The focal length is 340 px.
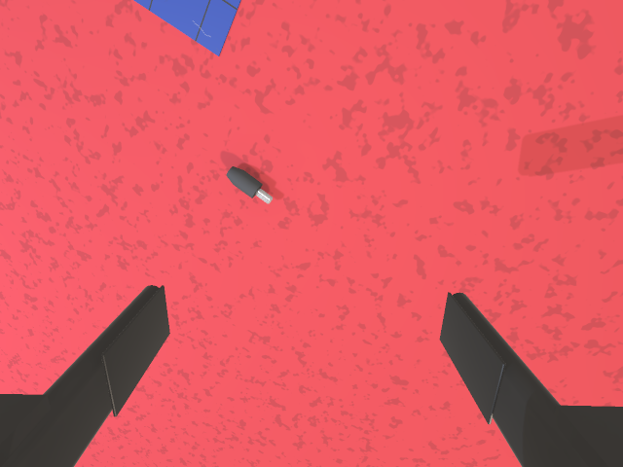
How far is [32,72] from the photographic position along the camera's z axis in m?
0.230

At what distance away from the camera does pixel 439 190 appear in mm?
206

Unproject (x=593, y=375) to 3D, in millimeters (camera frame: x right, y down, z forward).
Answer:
(193, 97, 235)

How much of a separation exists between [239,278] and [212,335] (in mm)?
67

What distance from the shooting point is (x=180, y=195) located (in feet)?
0.802

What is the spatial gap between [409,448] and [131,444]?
30.7 centimetres

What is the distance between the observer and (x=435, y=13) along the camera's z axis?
0.172m

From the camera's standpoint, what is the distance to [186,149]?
0.229 m

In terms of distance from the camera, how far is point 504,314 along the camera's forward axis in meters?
0.230

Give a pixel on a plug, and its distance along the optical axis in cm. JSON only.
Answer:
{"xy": [247, 184], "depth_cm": 21.8}

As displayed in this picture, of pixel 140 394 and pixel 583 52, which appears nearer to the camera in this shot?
pixel 583 52

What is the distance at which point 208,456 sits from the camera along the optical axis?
1.210 feet

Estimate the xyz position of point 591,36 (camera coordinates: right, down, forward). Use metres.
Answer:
(0.133, -0.093, 0.163)

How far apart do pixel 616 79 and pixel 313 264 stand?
0.631ft

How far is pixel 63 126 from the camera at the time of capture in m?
0.242

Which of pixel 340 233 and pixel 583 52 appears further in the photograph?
pixel 340 233

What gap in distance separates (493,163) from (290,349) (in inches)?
7.91

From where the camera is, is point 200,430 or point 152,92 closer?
point 152,92
